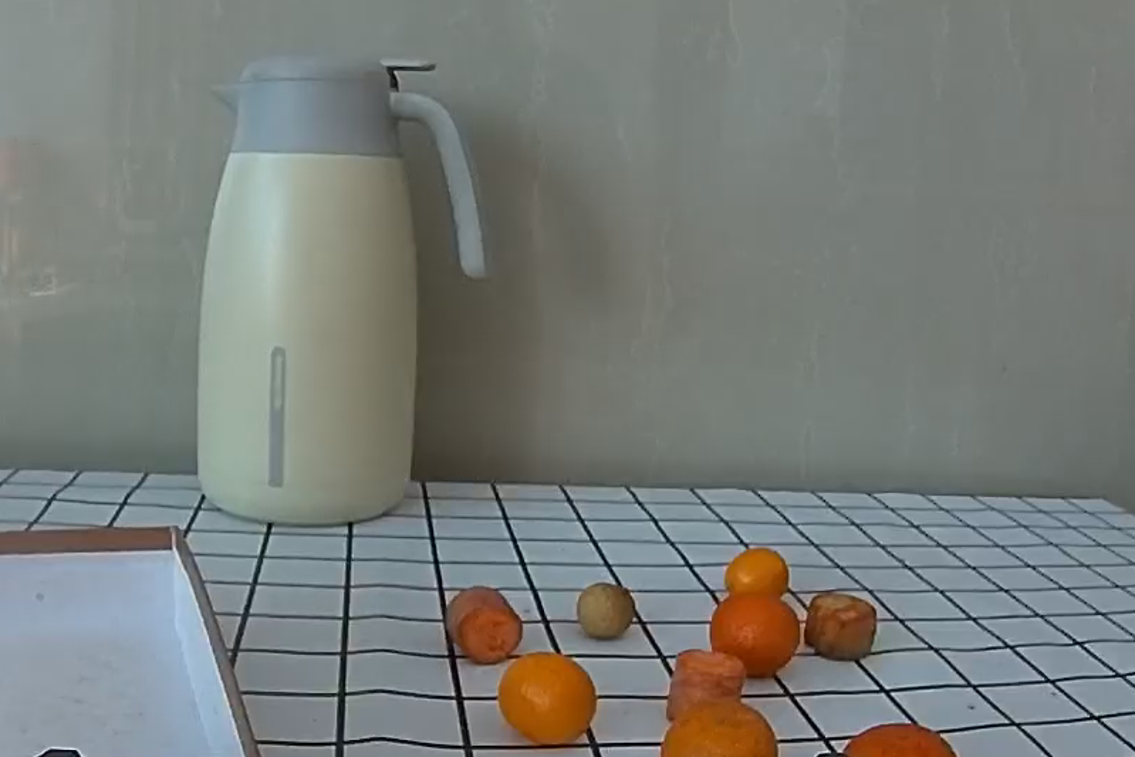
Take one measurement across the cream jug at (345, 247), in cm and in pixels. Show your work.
Actual size ≈ 26.6 cm
Edge pixels: (329, 522), (356, 62)
Size in the image = √((356 - 329)² + (522 - 62)²) = 461 px
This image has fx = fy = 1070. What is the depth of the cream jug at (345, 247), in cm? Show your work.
Depth = focal length · actual size / size in the image = 1070 · 26.6 / 461 = 61.7 cm
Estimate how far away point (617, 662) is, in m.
0.462
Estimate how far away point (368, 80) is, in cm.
57.2
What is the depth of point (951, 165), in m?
0.718
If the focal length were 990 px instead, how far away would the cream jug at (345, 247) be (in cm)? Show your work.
Depth = focal length · actual size / size in the image = 990 · 26.6 / 461 = 57.1 cm
